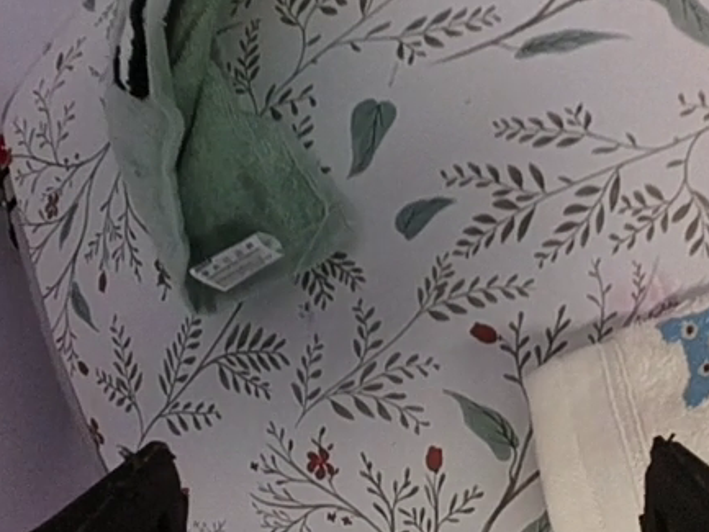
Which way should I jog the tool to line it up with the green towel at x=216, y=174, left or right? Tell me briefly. Left.
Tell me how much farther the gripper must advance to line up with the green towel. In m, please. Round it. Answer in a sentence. I'd say 0.13 metres.
